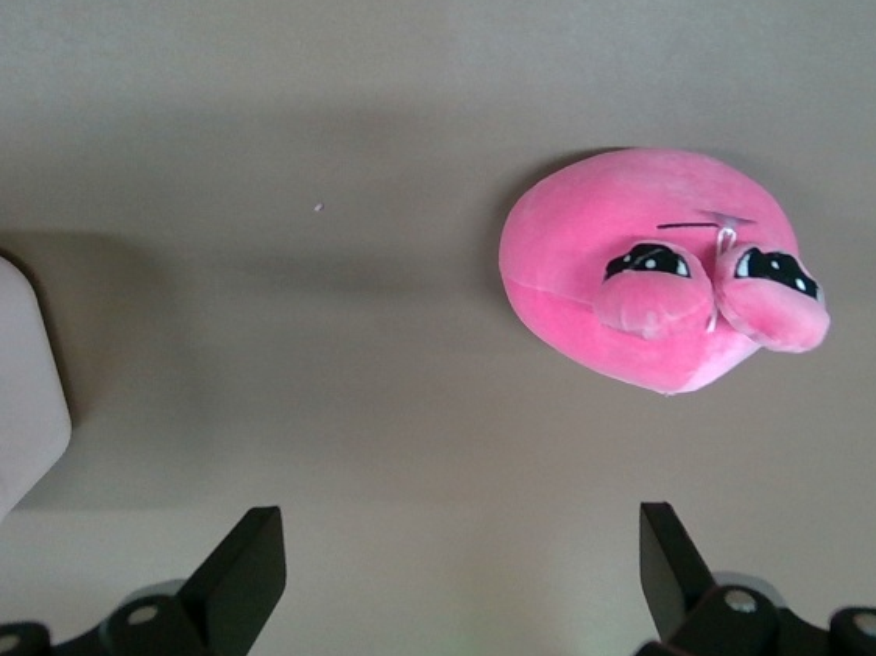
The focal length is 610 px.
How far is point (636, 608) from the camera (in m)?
0.590
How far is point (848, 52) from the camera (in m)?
0.412
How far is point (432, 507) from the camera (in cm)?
54.4
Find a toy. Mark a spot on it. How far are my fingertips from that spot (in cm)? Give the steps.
Where the fingertips would meet: at (462, 513), depth ≈ 16.4 cm
Toy: at (653, 282), depth ≈ 27.7 cm
Forward = object depth - fingertip depth = 27.7 - 16.4 = 11.3 cm
Right of the fingertips ≈ 8.0 cm
Down from the fingertips ≈ -6.5 cm
Straight-line distance = √(forward² + right² + down²) = √(11.3² + 8.0² + (-6.5)²) = 15.3 cm
